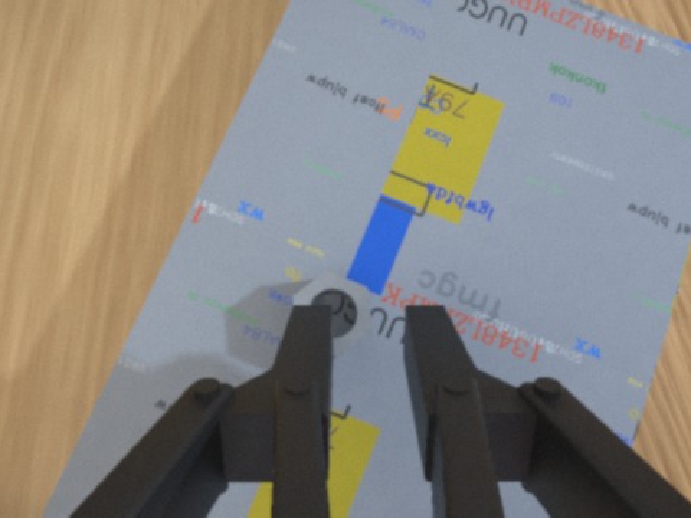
What depth does the camera see the book @ (432, 199) at? A rough figure will do. Tell me briefly.
Roughly 17 cm from the viewpoint.

Next: the nut @ (340, 289) or the spot at pixel (157, 108), which is closer to the camera? Answer in a sentence.
I'd say the nut @ (340, 289).

What is the distance between the camera and the spot at pixel (624, 230)? A rough figure will do. Tell me briefly.
17 cm, roughly.

How far does the camera sit from the spot at pixel (39, 196)? A rough figure will do. Tell me briefly.
Around 18 cm.

